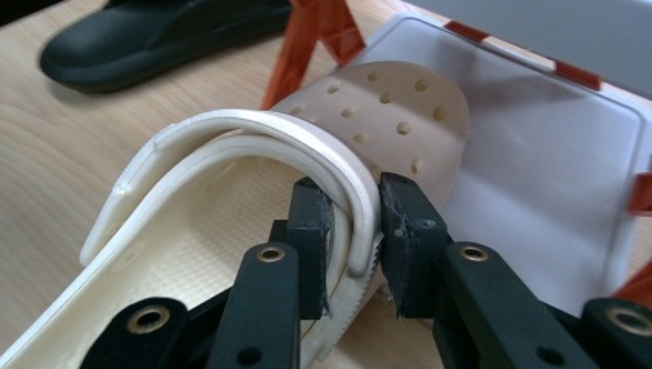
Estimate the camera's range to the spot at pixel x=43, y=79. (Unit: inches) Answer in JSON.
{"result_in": 11.1}

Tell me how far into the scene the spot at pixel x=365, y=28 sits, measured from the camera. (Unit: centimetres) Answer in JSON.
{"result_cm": 33.7}

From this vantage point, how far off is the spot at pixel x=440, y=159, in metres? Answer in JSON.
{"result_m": 0.160}

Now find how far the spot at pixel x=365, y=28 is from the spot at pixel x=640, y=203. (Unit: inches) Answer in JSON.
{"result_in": 10.5}

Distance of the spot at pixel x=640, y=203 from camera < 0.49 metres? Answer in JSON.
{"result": true}

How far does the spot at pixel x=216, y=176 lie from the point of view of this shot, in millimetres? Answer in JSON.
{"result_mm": 143}

